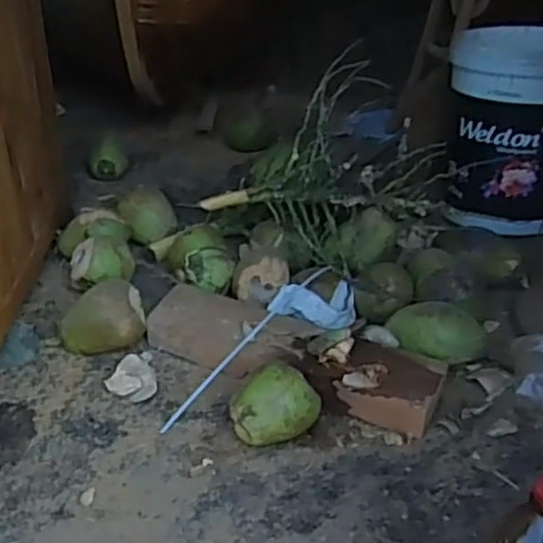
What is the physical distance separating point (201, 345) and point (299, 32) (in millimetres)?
1558

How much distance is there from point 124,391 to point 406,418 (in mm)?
417

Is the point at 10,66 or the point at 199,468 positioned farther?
the point at 10,66

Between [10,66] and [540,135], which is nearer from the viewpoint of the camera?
[10,66]

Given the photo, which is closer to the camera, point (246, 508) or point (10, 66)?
point (246, 508)

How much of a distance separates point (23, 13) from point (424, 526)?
1.03 meters

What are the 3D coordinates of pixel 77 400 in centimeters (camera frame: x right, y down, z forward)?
(-29.9, 19.9, 107.2)

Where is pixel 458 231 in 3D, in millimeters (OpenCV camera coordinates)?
(344, -69, 1367)

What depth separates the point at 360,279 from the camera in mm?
1222

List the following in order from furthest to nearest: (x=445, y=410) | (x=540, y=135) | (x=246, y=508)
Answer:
(x=540, y=135)
(x=445, y=410)
(x=246, y=508)

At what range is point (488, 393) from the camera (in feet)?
3.56

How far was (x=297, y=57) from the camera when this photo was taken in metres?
2.43

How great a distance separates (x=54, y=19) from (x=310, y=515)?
5.056 ft

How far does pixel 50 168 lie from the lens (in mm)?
1377

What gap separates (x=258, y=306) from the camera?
1209 millimetres

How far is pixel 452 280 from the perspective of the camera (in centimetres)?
120.4

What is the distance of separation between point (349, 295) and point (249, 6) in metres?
1.34

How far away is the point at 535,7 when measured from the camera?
67.89 inches

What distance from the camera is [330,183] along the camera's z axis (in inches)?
49.25

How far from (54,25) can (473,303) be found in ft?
4.43

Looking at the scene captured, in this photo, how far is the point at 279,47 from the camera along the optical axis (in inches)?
94.20

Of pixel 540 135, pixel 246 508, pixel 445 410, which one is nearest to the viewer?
pixel 246 508

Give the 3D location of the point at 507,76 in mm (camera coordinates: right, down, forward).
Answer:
(441, -362, 1425)
